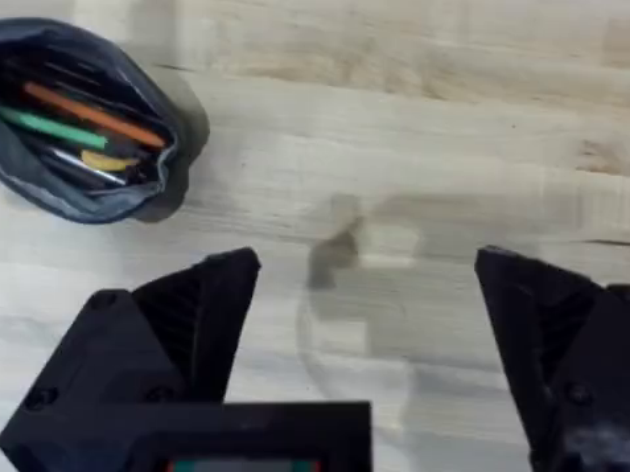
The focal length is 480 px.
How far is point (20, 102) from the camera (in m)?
0.380
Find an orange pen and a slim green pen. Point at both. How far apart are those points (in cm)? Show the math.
Orange pen: at (139, 134), depth ~ 37.8 cm
Slim green pen: at (24, 119), depth ~ 37.3 cm
Offset across the image ~ 8.8 cm
Depth offset = 37.8 - 37.3 = 0.5 cm
Straight-line distance = sqrt(offset across the image**2 + depth offset**2) = sqrt(8.8**2 + 0.5**2) = 8.8 cm
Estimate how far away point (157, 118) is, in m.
0.384
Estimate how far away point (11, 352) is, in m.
0.413
